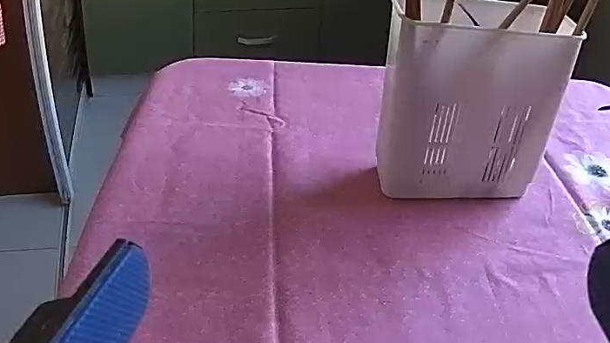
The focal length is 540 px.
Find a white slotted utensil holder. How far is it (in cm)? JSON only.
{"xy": [473, 107], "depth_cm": 39.9}
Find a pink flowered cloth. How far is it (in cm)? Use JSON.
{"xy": [373, 338], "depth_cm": 31.5}
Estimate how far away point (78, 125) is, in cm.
163.9
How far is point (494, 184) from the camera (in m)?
0.45
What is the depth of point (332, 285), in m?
0.35
